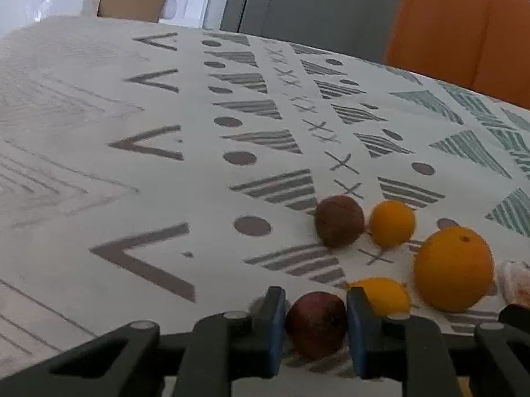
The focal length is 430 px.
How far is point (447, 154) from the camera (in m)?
0.325
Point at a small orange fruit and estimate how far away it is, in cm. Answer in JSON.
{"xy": [455, 267], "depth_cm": 18.7}
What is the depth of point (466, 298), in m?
0.190
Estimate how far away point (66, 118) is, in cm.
22.0
